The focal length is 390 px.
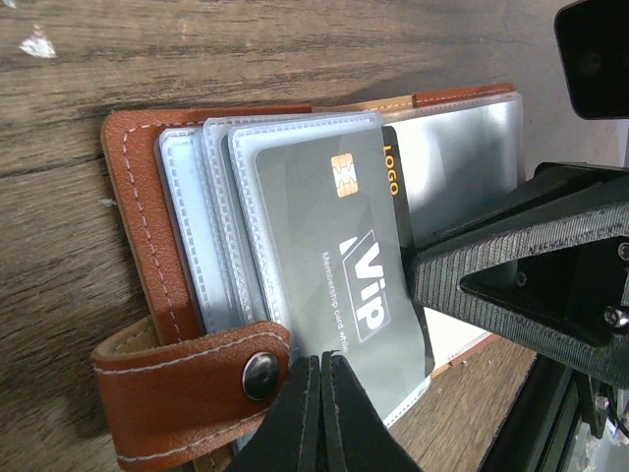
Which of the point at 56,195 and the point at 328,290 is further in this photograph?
the point at 328,290

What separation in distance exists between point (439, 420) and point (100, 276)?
5.77 inches

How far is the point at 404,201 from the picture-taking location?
0.401 ft

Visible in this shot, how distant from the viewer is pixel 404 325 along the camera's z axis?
12.3cm

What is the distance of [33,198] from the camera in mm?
69

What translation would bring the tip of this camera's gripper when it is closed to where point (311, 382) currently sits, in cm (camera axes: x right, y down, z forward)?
(-0.2, -0.6, -1.7)

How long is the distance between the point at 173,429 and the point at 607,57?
16.6 centimetres

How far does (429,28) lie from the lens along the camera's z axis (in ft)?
0.567

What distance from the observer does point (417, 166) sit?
0.411ft

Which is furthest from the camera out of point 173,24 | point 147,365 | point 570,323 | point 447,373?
point 447,373

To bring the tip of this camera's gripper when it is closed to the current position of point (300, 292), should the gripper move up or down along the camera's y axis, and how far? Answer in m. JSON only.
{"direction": "up", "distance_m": 0.022}

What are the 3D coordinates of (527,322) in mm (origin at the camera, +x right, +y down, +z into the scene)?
(66, 26, 121)

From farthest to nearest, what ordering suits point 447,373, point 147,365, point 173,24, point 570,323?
point 447,373 → point 570,323 → point 173,24 → point 147,365

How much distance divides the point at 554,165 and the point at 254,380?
0.148 m

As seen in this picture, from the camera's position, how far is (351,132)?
10.7cm

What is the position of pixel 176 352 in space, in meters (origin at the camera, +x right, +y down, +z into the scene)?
(-0.026, 0.020, 0.069)

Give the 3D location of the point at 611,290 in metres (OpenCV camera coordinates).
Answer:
(0.089, 0.016, 0.116)

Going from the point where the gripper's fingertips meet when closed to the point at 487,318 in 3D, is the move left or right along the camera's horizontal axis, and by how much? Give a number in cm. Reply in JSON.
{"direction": "right", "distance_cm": 5.3}

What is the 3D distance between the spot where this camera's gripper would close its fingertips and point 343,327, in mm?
16

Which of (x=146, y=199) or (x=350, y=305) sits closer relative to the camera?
(x=146, y=199)

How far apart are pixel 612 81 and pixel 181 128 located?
0.141 m

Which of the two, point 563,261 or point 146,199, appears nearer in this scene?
point 146,199

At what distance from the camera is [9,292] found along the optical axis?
0.066 meters

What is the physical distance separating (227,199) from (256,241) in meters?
0.011

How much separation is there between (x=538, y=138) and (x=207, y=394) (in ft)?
0.946

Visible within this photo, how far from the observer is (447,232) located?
0.131 metres

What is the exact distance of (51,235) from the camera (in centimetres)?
7.1
